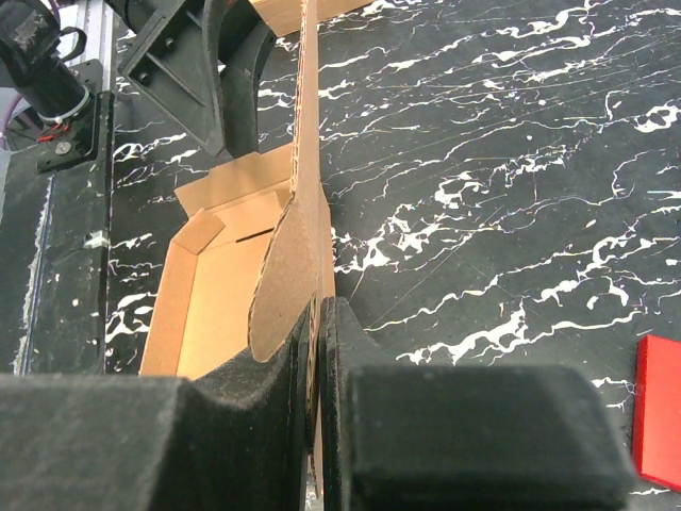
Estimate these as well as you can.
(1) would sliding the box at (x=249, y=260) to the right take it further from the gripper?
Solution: No.
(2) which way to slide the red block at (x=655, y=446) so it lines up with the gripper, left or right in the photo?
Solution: left
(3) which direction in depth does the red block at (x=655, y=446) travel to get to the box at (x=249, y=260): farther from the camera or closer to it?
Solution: farther
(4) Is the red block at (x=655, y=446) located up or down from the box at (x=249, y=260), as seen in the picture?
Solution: down
